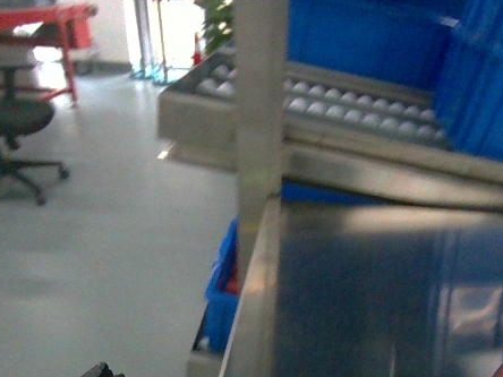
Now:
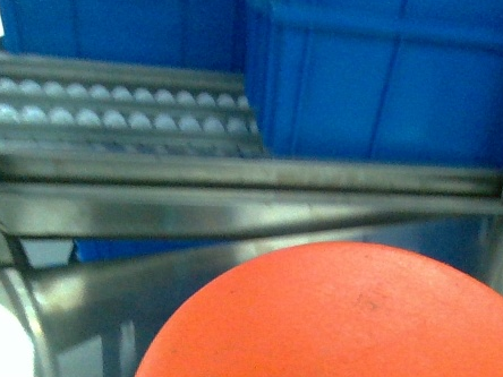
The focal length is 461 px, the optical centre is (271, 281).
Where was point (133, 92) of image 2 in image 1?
[341, 94]
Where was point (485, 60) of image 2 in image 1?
out of view
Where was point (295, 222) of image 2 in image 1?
[475, 204]
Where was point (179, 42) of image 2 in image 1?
[381, 60]
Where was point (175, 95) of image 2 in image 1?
[374, 101]
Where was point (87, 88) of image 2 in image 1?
[308, 87]
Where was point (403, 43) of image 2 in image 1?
out of view
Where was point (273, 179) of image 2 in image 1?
[465, 170]
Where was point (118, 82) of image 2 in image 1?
[330, 85]
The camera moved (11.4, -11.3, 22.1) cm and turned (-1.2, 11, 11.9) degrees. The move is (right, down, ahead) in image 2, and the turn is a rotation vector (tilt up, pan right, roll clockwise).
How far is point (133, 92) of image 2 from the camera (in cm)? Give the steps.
Match in image 1: (341, 94)
Lens distortion: small
Corrected for the turn = (341, 94) rotated by (1.2, -11, -11.9) degrees = (212, 82)
Shift in x = 212 - 133 = 79 px
Pixels from centre = 212 - 271 = -59 px
Depth = (focal length * move right - pixels from centre * move ahead) / shift = (461 * 11.4 - (-59) * 22.1) / 79 = (5255.4 - (-1303.9)) / 79 = 6559.3 / 79 = 83.0 cm
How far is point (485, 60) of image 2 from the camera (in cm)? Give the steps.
Match in image 1: out of view, so can't triangulate
Depth: about 52.7 cm
